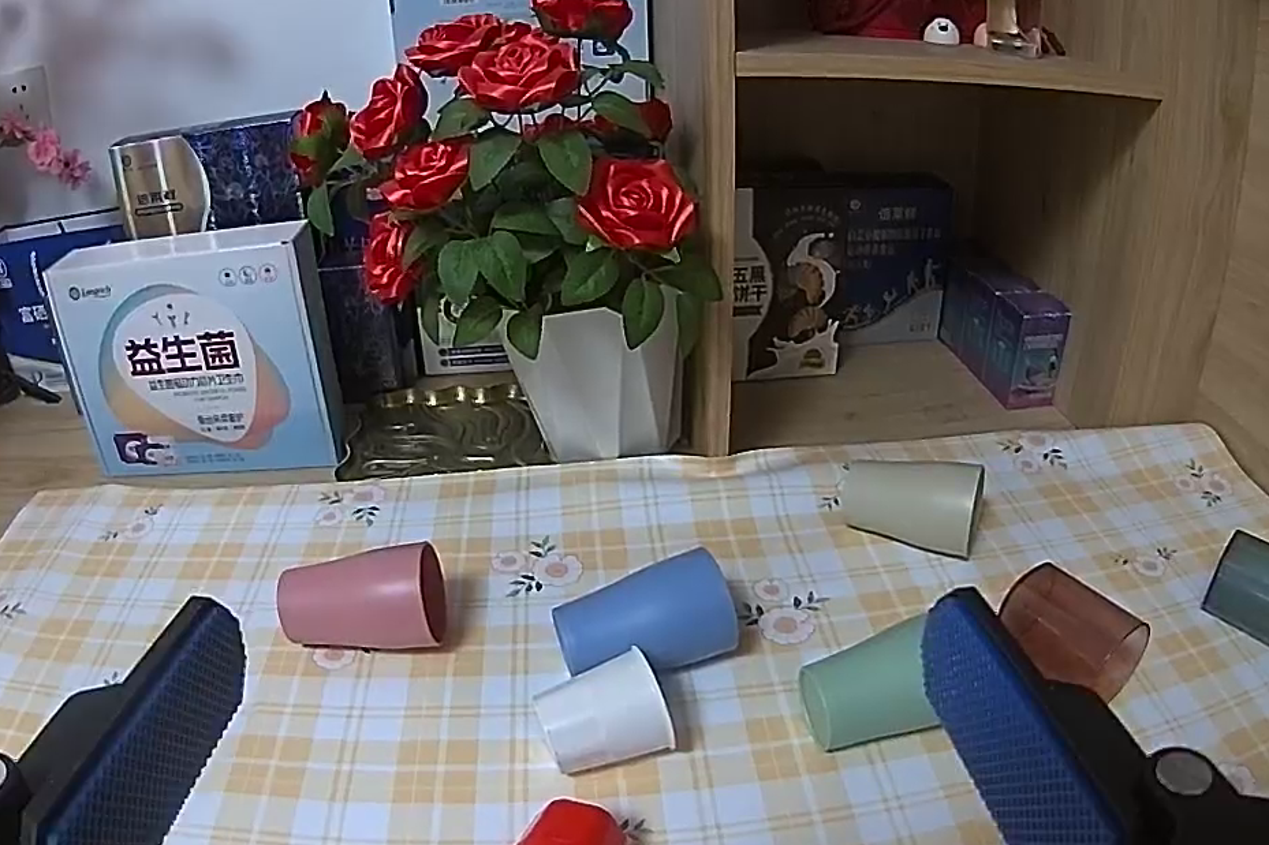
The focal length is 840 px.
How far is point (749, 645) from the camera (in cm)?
52.8
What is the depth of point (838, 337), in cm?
90.1
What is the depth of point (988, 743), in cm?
8.9
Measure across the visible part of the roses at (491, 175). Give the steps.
Actual size ≈ 25.7 cm
Opposite edges: (448, 19), (540, 352)
Size in the image = √((540 − 448)² + (352 − 19)²) = 345 px
